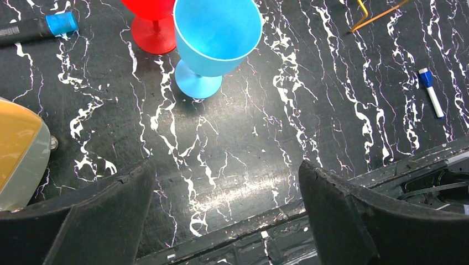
Q: To move the blue cap at (62, 24) closer to the middle of the picture, which way would it have to go, left or right?
A: right
Q: After a vertical flip (top swapped with bottom), which half of the image would the blue cap at (62, 24) be in, left or right?
A: left
